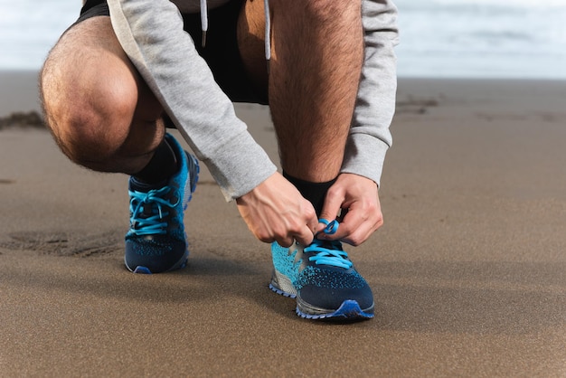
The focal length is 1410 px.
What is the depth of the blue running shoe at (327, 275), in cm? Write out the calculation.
Opposite edges: (269, 287), (370, 287)
Physical size across the line of sight: about 13.1 cm
Apparent size = 370 - 269 = 101 px
Depth = focal length * physical size / apparent size = 1410 * 13.1 / 101 = 182.9 cm
